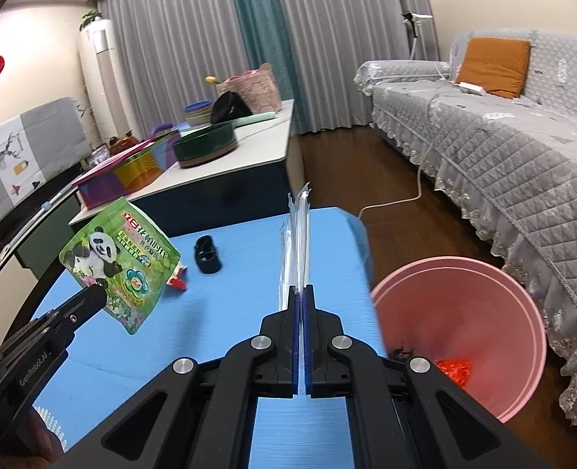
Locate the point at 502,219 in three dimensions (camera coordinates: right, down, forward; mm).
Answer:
(548, -38, 466)

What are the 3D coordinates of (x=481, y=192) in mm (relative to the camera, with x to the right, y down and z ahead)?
(544, -121, 546)

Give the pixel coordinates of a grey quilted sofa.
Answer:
(523,149)

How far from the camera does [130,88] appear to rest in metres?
1.71

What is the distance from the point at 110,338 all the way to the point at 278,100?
933 millimetres

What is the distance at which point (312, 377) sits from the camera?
67 millimetres

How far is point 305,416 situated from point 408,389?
0.502 ft

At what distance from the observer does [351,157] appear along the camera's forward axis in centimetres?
147.2

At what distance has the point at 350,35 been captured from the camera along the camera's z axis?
1561 mm

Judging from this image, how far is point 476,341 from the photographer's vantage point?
0.30m

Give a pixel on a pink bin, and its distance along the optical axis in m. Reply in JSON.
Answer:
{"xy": [462, 320], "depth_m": 0.318}

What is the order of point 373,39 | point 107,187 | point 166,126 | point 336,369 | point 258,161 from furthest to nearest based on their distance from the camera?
point 373,39 → point 166,126 → point 107,187 → point 258,161 → point 336,369

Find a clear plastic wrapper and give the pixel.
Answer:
(295,243)

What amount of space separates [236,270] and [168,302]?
0.11 meters

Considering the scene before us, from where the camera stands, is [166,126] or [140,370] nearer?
[140,370]

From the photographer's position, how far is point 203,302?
0.31m

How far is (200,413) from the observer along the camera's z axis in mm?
59

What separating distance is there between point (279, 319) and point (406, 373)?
0.172ft

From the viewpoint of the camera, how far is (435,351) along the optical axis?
375 mm

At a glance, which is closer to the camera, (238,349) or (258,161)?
(238,349)
